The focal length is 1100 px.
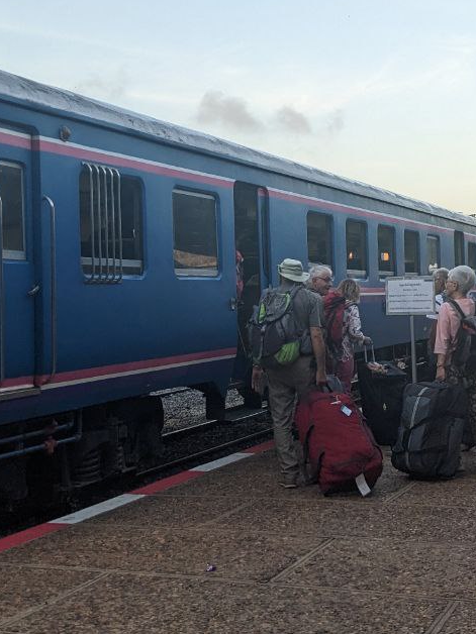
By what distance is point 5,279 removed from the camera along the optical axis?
713 cm

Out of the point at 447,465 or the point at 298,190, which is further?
the point at 298,190

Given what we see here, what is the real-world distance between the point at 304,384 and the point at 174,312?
1455 mm

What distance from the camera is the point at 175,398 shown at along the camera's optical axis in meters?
17.2

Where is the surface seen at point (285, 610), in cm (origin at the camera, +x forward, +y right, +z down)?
(516, 22, 136)

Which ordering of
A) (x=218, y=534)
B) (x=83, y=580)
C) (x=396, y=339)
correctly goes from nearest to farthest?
1. (x=83, y=580)
2. (x=218, y=534)
3. (x=396, y=339)

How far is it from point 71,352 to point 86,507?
1265mm

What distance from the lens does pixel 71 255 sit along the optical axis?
7.86m

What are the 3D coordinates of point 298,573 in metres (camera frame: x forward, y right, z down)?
(5.81, 0.32, 1.34)

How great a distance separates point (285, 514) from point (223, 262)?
3.61 m

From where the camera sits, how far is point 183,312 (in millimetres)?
9587

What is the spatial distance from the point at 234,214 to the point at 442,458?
356cm

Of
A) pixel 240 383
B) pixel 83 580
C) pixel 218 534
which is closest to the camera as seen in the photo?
pixel 83 580

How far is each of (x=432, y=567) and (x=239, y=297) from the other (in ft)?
17.6

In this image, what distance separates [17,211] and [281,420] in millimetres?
2699

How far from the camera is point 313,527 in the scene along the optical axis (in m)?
6.97

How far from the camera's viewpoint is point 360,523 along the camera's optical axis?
7053 millimetres

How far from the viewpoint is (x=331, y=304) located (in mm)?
9269

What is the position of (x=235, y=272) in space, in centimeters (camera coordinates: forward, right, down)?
(1077, -2, -44)

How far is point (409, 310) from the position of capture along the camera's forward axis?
12923mm

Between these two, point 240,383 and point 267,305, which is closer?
point 267,305

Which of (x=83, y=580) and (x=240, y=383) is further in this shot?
(x=240, y=383)

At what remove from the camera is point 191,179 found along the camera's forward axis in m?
9.86
